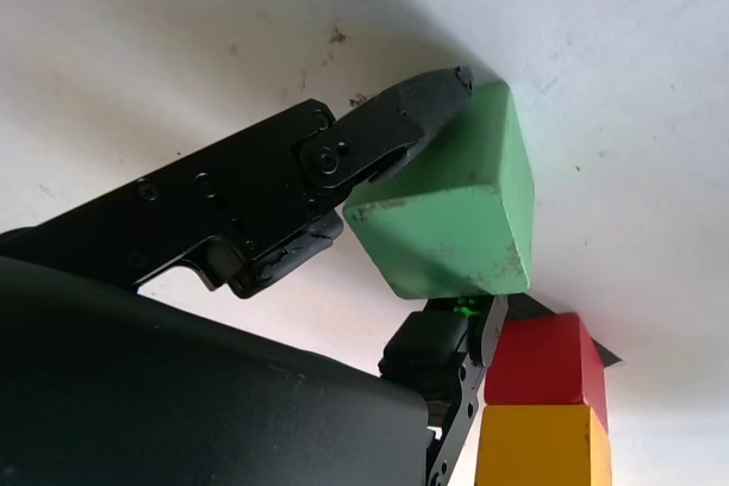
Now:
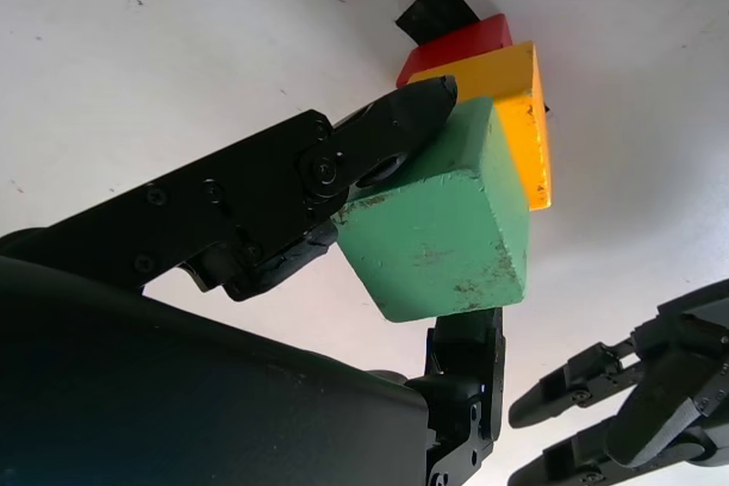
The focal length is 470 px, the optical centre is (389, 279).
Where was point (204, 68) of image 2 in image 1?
[292, 320]
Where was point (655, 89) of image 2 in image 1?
out of view
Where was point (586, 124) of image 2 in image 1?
[663, 370]
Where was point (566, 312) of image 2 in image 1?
[643, 462]
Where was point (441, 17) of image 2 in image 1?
[518, 309]
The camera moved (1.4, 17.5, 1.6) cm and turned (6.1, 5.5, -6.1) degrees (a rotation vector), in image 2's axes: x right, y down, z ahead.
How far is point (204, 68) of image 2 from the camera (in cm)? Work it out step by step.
Match in image 1: (292, 320)
Lens distortion: small
Without the rotation = (292, 320) rotated by (-6.1, -5.5, 6.1) degrees = (235, 359)
Shift in y = 359 − 68 = 291 px
Pixels from centre = 359 − 279 = 80 px
Depth = (focal length × move down − pixels from centre × move ahead) / shift = (470 × 17.5 − 80 × 1.6) / 291 = (8225 − 128) / 291 = 8097 / 291 = 27.8 cm
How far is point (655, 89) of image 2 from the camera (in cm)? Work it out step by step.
Match in image 1: out of view, so can't triangulate
Estimated depth ≈ 22.7 cm
